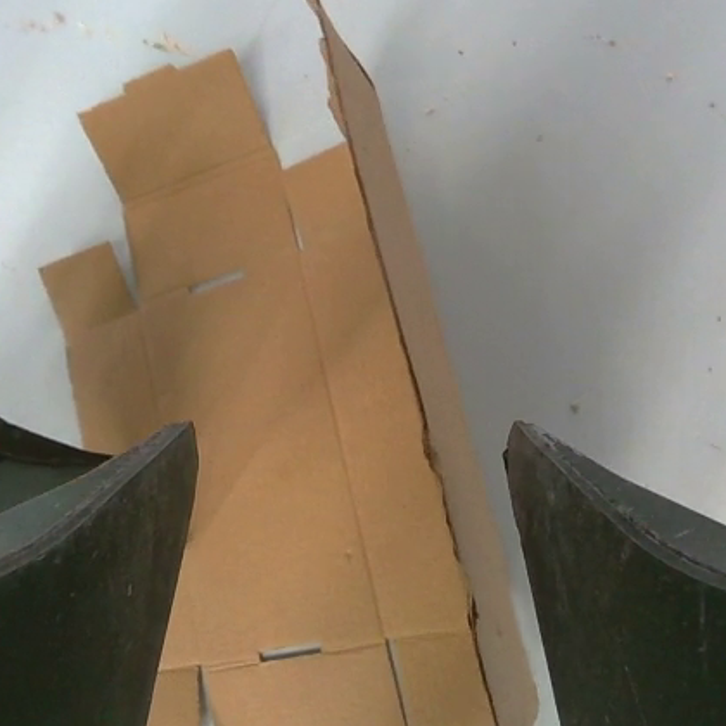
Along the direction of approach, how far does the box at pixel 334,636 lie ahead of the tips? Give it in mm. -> roughly 11 mm
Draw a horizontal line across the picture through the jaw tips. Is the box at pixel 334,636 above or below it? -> below
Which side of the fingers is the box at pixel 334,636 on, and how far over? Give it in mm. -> left by 8 mm
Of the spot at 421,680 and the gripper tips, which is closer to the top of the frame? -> the gripper tips
